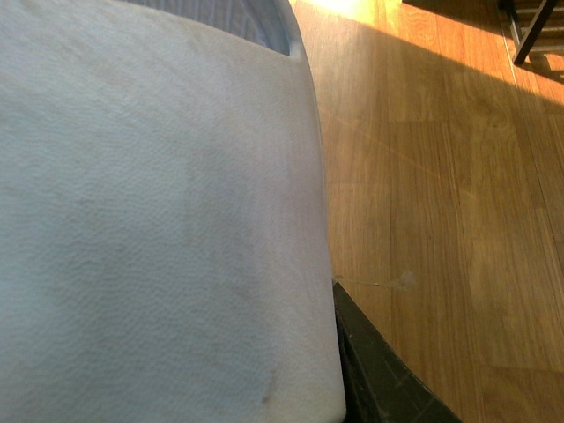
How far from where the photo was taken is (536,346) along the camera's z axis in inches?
15.79

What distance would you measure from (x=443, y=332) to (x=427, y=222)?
0.492 feet

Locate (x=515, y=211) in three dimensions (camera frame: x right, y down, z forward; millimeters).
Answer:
(326, -7, 487)

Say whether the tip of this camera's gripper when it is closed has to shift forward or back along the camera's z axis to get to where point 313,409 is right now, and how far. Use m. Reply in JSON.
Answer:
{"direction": "back", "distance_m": 0.040}

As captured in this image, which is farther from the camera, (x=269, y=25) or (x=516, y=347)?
(x=516, y=347)

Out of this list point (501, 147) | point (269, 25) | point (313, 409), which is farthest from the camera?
point (501, 147)

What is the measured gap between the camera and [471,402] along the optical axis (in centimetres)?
38.7

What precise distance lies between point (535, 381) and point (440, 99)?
44.2 centimetres

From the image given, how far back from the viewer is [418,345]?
1.379 feet

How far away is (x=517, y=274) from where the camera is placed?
443mm

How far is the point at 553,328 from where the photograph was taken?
16.04 inches

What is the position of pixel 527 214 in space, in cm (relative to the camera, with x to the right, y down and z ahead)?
(33.9, -0.2, 48.1)

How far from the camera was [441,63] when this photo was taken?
65.0 centimetres

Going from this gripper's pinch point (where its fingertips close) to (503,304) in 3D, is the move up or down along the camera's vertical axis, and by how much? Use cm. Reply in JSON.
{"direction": "down", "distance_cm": 8.7}

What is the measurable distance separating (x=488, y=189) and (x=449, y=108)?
0.551 ft

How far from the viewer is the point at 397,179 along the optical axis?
0.532m

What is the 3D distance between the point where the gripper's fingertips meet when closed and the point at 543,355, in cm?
43.5

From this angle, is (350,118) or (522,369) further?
(350,118)

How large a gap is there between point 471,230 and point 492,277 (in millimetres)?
69

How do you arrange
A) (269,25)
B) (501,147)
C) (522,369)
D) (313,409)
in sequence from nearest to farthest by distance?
(313,409)
(269,25)
(522,369)
(501,147)

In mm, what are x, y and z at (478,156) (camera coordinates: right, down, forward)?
(305, -92, 540)

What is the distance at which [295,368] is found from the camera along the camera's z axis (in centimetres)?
6.3

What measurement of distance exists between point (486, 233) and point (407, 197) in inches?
4.46

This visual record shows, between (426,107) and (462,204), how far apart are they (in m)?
0.196

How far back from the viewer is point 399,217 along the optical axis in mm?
500

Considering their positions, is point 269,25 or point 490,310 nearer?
point 269,25

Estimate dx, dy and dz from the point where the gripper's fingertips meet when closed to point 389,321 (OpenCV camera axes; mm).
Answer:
(125, 110, 336)
